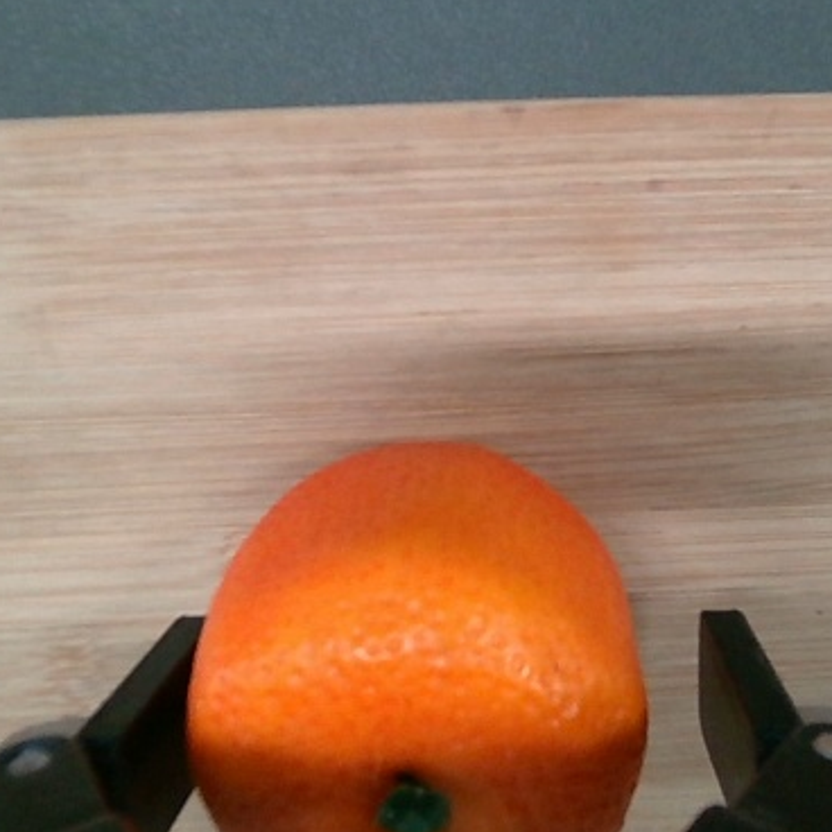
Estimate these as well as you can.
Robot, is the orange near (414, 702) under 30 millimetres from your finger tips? no
